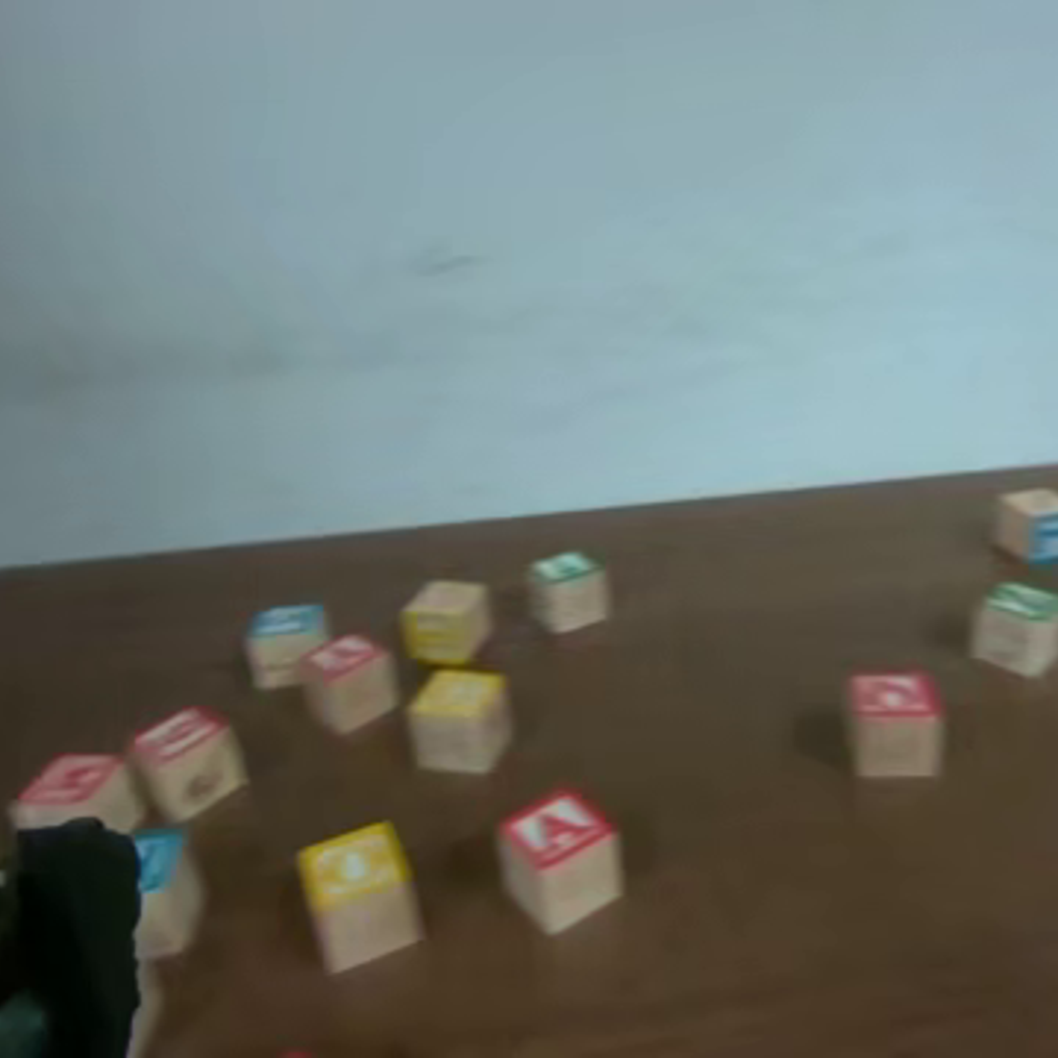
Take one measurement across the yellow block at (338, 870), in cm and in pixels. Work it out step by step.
True size ≈ 3.2 cm
Edges: (304, 882), (399, 849)
Size in pixels = √((399 − 304)² + (882 − 849)²) = 101 px
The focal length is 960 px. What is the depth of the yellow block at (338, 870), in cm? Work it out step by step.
Distance from the camera = focal length × true size / size in pixels = 960 × 3.2 / 101 = 30.4 cm
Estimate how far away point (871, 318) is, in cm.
60.7
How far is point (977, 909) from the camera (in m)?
0.325
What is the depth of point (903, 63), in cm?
54.3
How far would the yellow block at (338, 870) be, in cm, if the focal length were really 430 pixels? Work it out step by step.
Distance from the camera = focal length × true size / size in pixels = 430 × 3.2 / 101 = 13.6 cm
